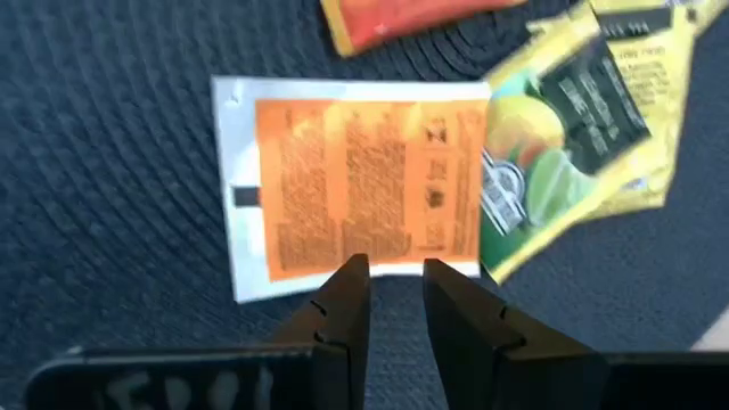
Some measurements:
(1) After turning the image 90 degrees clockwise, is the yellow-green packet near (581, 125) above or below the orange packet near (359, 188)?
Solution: below
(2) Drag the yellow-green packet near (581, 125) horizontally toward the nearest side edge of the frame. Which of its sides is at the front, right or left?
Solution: right
